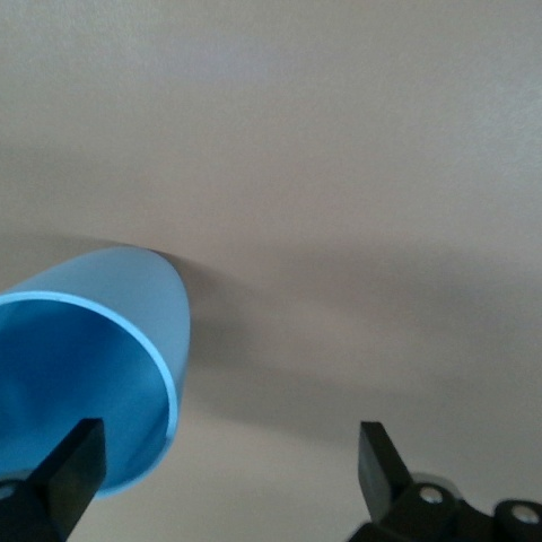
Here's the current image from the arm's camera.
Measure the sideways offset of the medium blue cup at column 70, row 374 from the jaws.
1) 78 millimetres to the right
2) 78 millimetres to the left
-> 2
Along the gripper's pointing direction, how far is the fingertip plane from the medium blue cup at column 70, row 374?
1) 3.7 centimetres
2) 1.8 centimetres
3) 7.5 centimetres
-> 1
